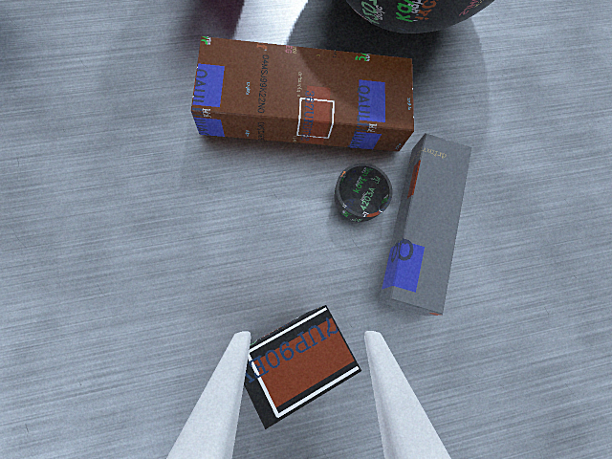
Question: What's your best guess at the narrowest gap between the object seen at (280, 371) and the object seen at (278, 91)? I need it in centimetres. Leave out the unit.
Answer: 11.3

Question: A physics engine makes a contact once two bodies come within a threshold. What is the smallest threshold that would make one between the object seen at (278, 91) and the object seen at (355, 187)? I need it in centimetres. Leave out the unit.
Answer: 1.8

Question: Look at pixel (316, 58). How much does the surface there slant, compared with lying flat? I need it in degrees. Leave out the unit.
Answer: 0

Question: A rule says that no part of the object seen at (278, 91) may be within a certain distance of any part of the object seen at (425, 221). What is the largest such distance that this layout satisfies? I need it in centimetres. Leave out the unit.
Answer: 0.9

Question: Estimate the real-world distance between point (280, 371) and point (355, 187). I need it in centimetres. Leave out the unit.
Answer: 14.1

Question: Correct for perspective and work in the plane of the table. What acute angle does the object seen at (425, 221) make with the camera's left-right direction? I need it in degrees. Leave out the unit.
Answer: 75

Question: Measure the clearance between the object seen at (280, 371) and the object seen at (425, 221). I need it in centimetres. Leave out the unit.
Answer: 4.2

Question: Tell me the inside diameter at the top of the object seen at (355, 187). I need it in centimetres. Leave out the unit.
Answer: 3.3

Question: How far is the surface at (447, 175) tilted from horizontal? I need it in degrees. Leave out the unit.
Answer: 0

